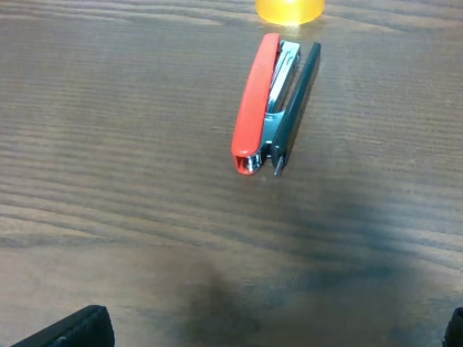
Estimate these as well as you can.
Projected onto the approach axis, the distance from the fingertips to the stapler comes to 5.2 inches.
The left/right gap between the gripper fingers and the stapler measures 0.2 inches left.
